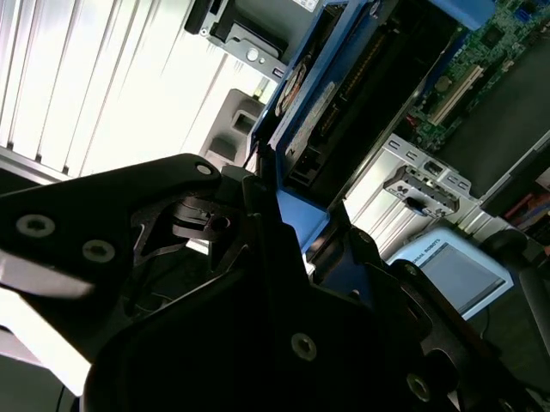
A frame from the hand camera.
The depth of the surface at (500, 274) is 22.9 in.
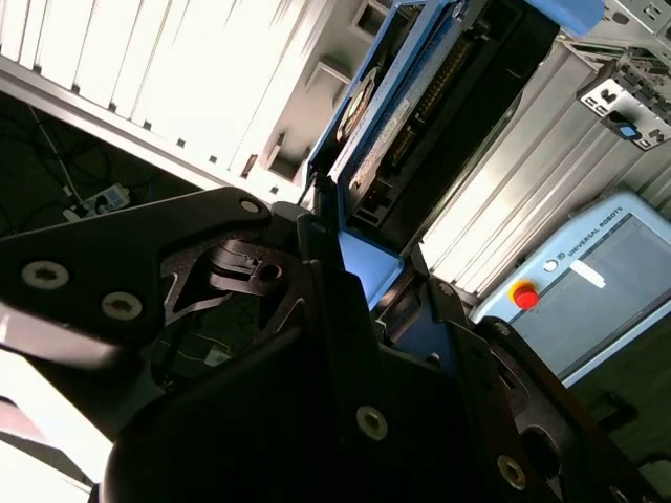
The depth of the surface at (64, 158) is 51.4 in.
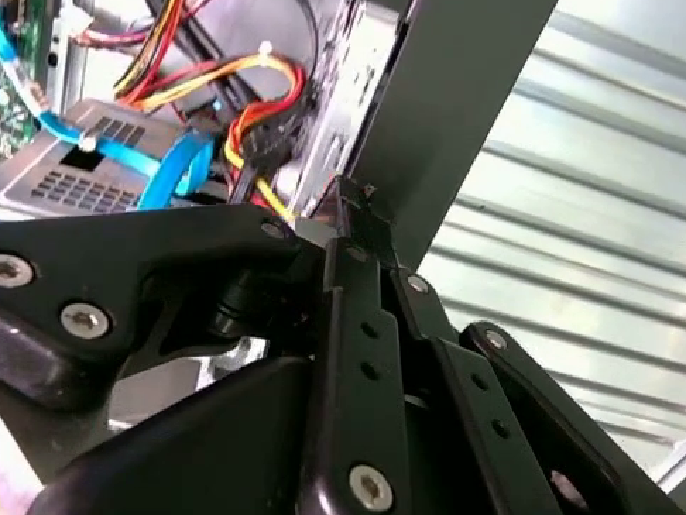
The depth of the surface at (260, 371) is 3.3 in.
